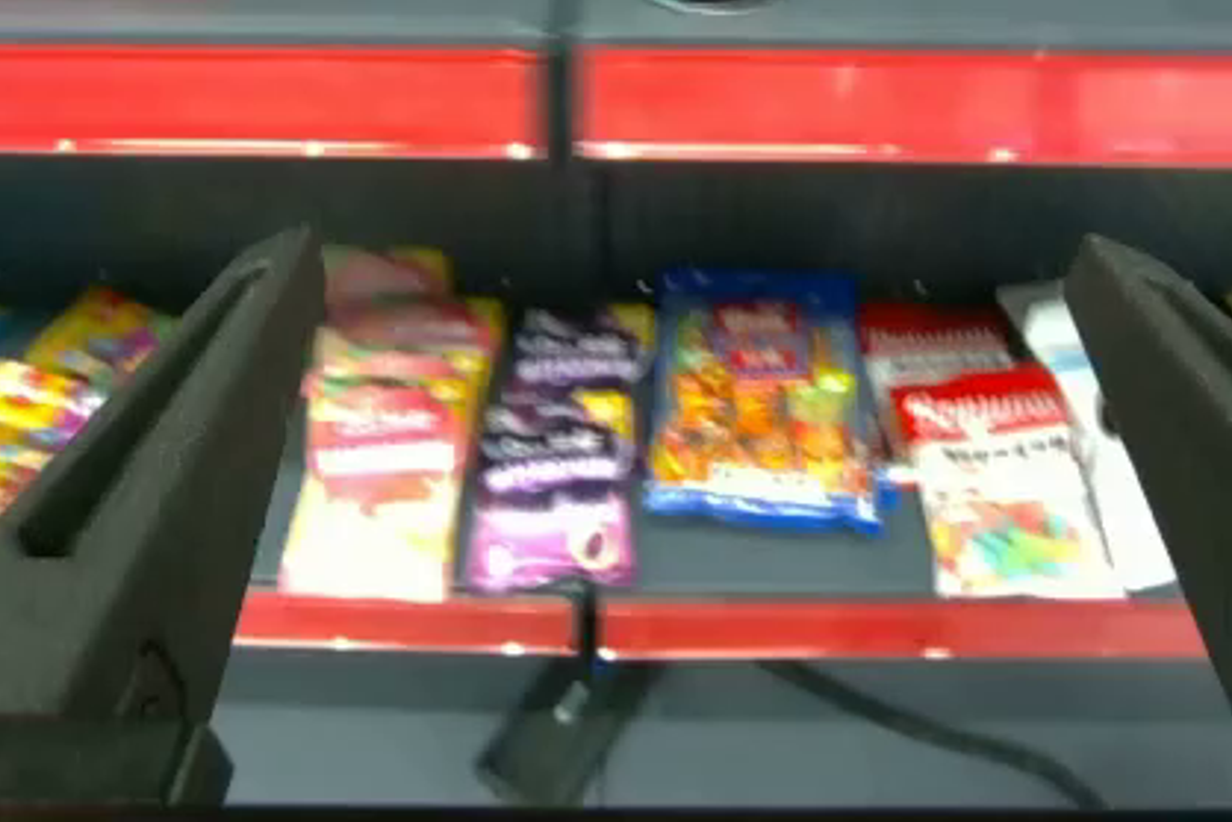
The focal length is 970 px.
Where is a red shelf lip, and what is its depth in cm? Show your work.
Position in the image: (770, 104)
Opposite edges: (1074, 164), (1075, 55)
Apparent size = sqrt((1075 - 1074)^2 + (164 - 55)^2) = 109 px
True size ≈ 3.9 cm
Distance = focal length * true size / apparent size = 970 * 3.9 / 109 = 34.7 cm
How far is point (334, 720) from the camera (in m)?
0.925
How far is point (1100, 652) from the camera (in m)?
0.655
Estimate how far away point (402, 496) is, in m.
0.664
